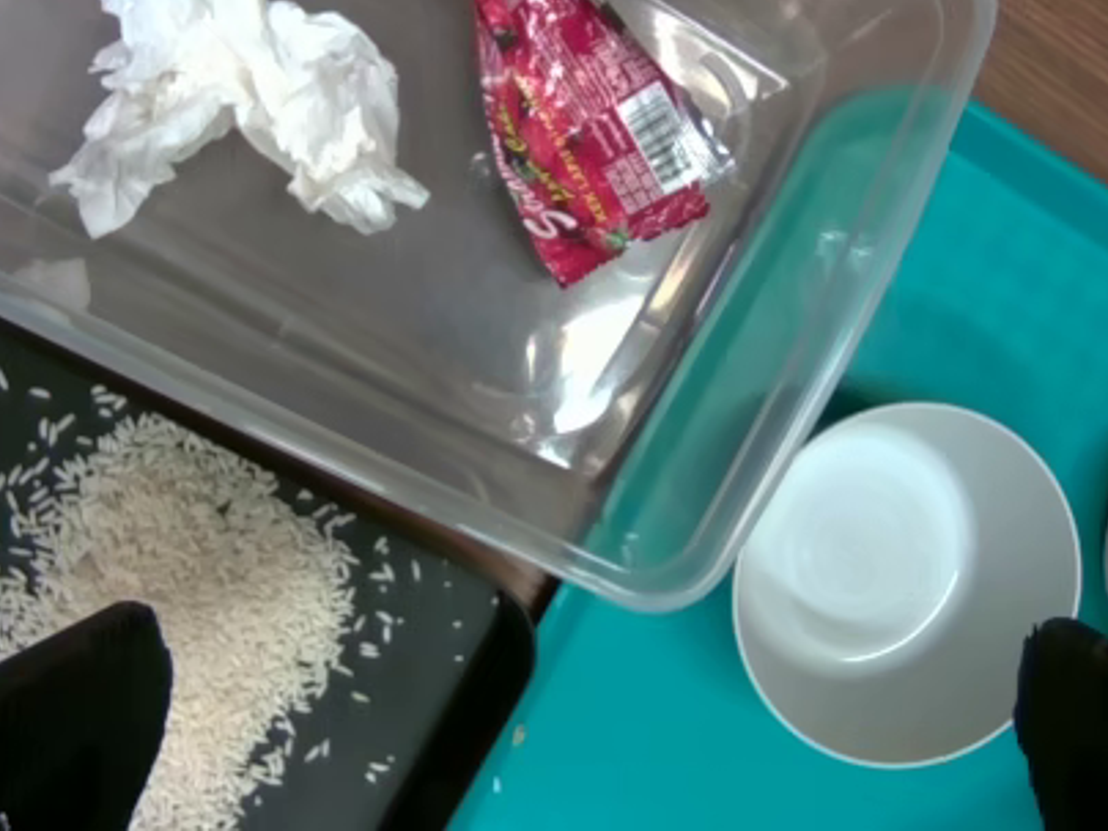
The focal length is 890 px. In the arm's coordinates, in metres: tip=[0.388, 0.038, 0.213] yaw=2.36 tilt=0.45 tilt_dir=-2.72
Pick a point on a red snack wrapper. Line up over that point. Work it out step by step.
Red snack wrapper: pixel (604, 146)
Where the gripper would land: (485, 411)
Offset right in the image ≈ 0.035 m
Offset up in the image ≈ 0.088 m
Image right, in the arm's axes = (cos(yaw), sin(yaw)) = (cos(2.36), sin(2.36)) = (-0.710, 0.704)
Image up, in the arm's axes = (-sin(yaw), cos(yaw)) = (-0.704, -0.710)
Move = offset right × image right + offset up × image up = 0.035 × (-0.710, 0.704) + 0.088 × (-0.704, -0.710) = (-0.087, -0.038) m
Goal = tip + move = (0.388, 0.038) + (-0.087, -0.038) = (0.301, 0.000) m
Length of the move = √((-0.087)² + (-0.038)²) = 0.095 m
Lined up to begin with (within 0.02 m)? 0.095 ≥ 0.02, so no
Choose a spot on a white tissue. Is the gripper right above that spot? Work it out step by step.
White tissue: pixel (226, 61)
Where the gripper would land: (485, 411)
Offset right in the image ≈ -0.073 m
Offset up in the image ≈ 0.102 m
Image right, in the arm's axes = (cos(yaw), sin(yaw)) = (cos(2.36), sin(2.36)) = (-0.710, 0.704)
Image up, in the arm's axes = (-sin(yaw), cos(yaw)) = (-0.704, -0.710)
Move = offset right × image right + offset up × image up = -0.073 × (-0.710, 0.704) + 0.102 × (-0.704, -0.710) = (-0.020, -0.124) m
Goal = tip + move = (0.388, 0.038) + (-0.020, -0.124) = (0.368, -0.086) m
Length of the move = √((-0.020)² + (-0.124)²) = 0.126 m
Lined up (within 0.02 m)? 0.126 ≥ 0.02, so no
